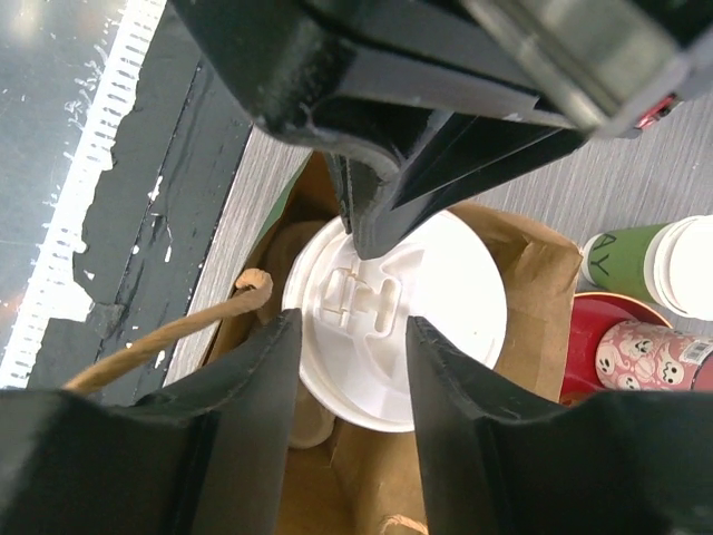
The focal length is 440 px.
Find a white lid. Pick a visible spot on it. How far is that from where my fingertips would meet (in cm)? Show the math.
Where the fingertips would meet: at (350, 319), depth ≈ 14.9 cm
White lid: at (692, 256), depth ≈ 35.7 cm
Forward = object depth - fingertip depth = 35.7 - 14.9 = 20.8 cm
Right of the fingertips ≈ 27.9 cm
Down from the fingertips ≈ -2.6 cm
Total distance = √(forward² + right² + down²) = √(20.8² + 27.9² + (-2.6)²) = 34.9 cm
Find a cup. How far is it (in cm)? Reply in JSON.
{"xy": [640, 356], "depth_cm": 42.6}
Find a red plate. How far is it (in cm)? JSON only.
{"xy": [597, 311], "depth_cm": 48.2}
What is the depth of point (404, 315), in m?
0.16
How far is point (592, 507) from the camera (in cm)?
3.5
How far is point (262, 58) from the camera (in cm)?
4.1
